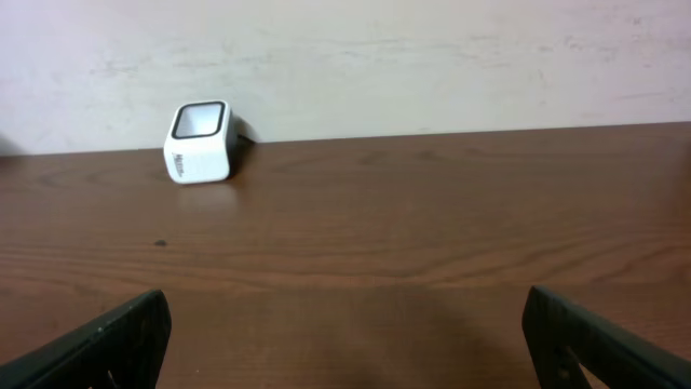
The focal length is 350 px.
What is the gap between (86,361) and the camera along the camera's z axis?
0.213 ft

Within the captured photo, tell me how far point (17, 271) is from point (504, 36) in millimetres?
692

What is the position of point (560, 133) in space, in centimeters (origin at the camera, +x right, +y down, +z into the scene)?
(35.3, -9.6, 56.2)

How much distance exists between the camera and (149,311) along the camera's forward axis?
0.083m

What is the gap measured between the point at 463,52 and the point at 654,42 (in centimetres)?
27.7

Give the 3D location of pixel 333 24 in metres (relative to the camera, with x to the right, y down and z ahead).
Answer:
(-0.014, -0.251, 0.521)

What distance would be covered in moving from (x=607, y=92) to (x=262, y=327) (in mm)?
618

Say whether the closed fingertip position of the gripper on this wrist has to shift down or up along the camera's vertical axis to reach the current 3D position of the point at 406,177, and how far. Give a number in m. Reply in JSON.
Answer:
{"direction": "up", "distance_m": 0.056}

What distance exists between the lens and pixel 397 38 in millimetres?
526

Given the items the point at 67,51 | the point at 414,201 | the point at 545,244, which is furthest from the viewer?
the point at 67,51

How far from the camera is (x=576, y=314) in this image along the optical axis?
2.91 inches

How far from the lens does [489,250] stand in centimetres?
34.7

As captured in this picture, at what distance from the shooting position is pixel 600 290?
29.4 centimetres

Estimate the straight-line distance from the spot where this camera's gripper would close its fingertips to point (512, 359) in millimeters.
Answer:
215

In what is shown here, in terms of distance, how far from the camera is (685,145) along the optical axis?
49.8 cm

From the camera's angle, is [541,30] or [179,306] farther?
[541,30]

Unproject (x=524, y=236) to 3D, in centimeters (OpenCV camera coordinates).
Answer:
(18.8, 4.5, 36.0)

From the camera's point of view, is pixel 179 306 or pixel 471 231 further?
pixel 471 231

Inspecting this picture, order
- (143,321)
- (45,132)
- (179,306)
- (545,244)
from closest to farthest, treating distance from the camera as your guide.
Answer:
(143,321), (179,306), (545,244), (45,132)

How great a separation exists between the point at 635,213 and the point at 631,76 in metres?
0.290

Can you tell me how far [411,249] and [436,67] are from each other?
0.323 m

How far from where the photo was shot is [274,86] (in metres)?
0.574

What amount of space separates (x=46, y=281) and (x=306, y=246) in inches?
10.76

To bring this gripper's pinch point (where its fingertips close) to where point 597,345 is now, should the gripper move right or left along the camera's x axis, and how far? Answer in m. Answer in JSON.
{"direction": "right", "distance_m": 0.050}

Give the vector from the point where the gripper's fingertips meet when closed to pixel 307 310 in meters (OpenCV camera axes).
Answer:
(-0.030, 0.067, 0.207)

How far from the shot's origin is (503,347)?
25.7 cm
